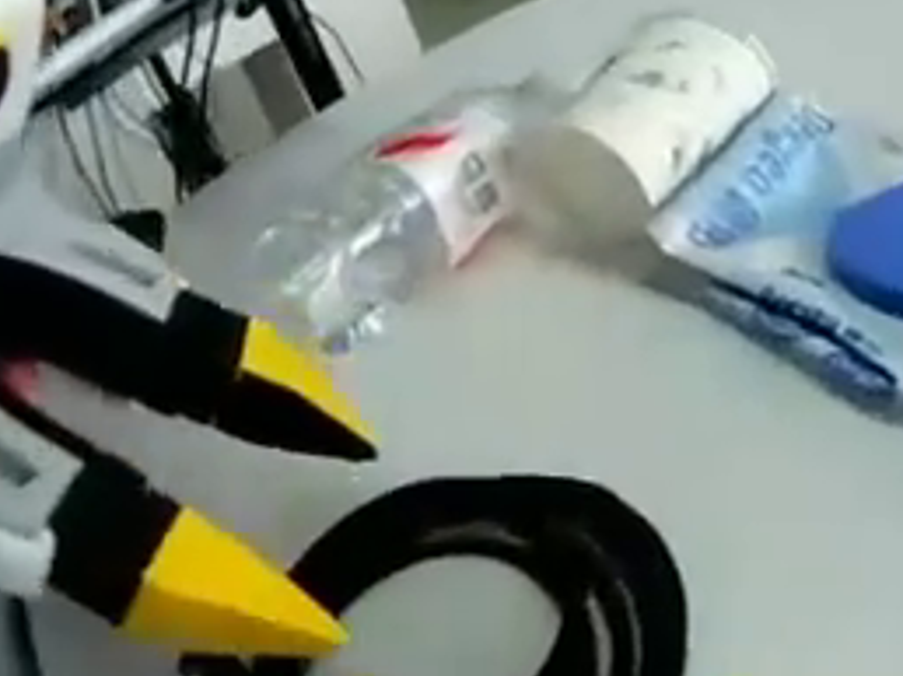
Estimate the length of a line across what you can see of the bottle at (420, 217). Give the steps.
Actual size ≈ 5.5 cm
Edge pixels: (366, 151), (457, 262)
Apparent size = √((457 - 366)² + (262 - 151)²) = 144 px
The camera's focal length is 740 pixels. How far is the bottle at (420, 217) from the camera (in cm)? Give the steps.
Depth = focal length × actual size / apparent size = 740 × 5.5 / 144 = 28.3 cm
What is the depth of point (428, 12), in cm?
389.2
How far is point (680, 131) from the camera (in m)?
0.240
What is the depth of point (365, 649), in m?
0.174
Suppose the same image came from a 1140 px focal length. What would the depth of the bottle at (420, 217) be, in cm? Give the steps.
Depth = focal length × actual size / apparent size = 1140 × 5.5 / 144 = 43.5 cm
